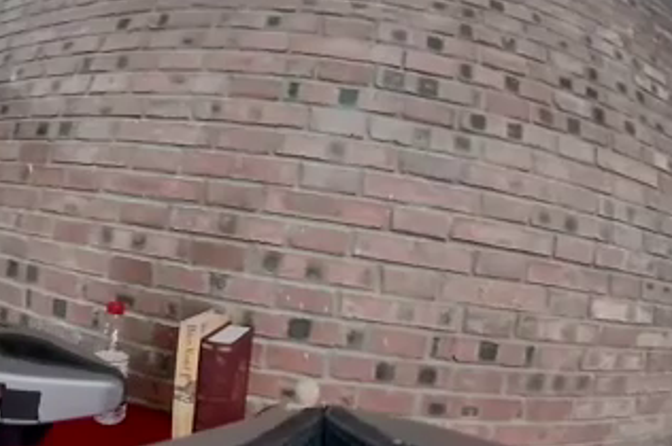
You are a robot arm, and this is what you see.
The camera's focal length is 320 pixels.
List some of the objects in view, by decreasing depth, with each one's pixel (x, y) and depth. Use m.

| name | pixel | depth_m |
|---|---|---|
| clear bottle with red cap | [109, 345] | 0.508 |
| dark red book | [224, 362] | 0.430 |
| beige book | [194, 330] | 0.428 |

